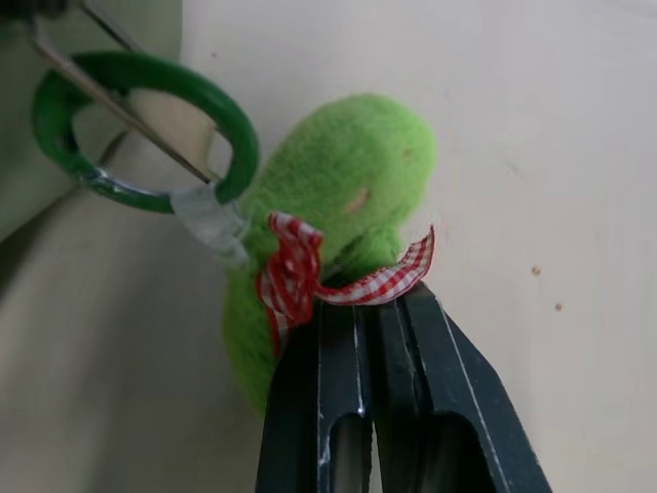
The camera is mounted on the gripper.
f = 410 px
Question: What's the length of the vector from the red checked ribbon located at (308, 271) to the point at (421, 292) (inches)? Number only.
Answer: 0.9

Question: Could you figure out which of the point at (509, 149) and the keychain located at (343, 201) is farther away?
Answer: point at (509, 149)

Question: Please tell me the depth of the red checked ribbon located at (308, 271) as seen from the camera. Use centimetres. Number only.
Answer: 7.0

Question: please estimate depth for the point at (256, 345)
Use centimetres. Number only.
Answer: 7.4

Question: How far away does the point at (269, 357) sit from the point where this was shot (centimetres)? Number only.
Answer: 7.3

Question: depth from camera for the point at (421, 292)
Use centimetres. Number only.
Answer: 7.5

